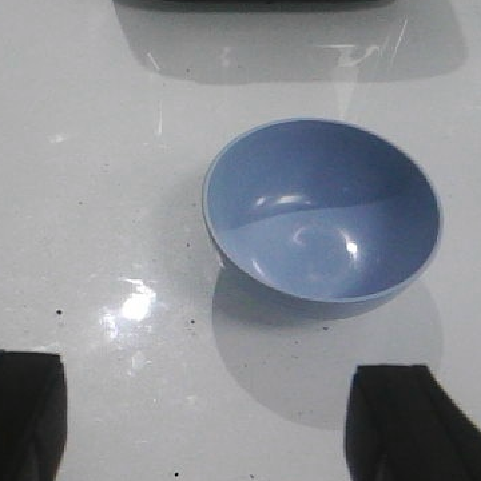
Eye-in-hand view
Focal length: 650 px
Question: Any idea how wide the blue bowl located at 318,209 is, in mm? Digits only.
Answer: 132

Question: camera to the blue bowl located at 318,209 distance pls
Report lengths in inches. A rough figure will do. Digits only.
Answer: 17

